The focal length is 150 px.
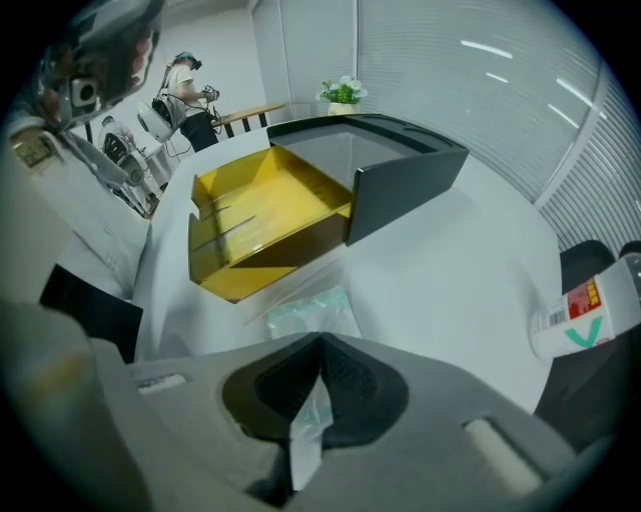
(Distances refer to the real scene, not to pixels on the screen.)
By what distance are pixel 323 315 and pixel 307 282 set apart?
32mm

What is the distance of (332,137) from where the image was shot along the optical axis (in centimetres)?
18.0

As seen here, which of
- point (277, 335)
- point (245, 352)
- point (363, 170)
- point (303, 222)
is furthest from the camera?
point (303, 222)

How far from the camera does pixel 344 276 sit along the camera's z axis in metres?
0.136

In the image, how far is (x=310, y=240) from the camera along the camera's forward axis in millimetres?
121

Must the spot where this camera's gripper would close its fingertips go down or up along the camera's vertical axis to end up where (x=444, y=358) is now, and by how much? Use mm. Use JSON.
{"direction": "down", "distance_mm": 34}

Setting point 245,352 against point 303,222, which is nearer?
point 245,352

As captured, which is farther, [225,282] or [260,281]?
[260,281]

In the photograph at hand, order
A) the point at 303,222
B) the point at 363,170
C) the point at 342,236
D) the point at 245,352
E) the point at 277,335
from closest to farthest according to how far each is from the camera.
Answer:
the point at 245,352, the point at 363,170, the point at 277,335, the point at 342,236, the point at 303,222

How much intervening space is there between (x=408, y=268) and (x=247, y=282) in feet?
0.483

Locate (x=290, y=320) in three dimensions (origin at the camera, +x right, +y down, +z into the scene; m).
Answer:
(-0.026, 0.052, 0.117)

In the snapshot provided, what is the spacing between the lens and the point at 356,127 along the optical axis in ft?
0.691

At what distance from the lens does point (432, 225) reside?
169 mm

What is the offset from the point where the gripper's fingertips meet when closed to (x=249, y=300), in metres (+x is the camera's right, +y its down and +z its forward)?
(-0.059, -0.014, 0.020)

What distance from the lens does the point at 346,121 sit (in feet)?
0.720

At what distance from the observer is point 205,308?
122 mm

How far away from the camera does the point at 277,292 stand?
13.0 cm

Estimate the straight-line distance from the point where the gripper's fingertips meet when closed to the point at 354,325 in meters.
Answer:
0.032

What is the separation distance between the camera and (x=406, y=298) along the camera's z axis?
0.123 metres

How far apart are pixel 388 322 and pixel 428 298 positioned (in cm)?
4.7

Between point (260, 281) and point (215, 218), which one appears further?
point (215, 218)

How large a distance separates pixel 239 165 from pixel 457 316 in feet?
1.091

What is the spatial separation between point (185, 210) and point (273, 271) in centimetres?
24.4

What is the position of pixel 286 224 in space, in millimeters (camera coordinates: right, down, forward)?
(-41, -37, 168)

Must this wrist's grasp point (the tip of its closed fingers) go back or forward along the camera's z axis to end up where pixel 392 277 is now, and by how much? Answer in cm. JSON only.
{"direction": "forward", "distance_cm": 2.8}

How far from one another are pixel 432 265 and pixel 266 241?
7.02 inches

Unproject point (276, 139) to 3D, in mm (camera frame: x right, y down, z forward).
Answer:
(-69, -177, 189)
